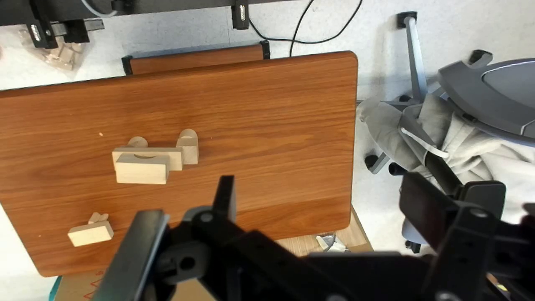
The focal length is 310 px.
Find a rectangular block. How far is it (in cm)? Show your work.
Location: (86, 234)
Endpoints: (69, 238), (111, 229)
Size in pixels = √((111 - 69)² + (238 - 229)²) = 43 px
True size ≈ 6.5 cm
Depth = focal length × true size / size in pixels = 310 × 6.5 / 43 = 46.9 cm
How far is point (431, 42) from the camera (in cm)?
121.9
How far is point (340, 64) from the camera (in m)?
0.460
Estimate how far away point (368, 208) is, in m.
1.519
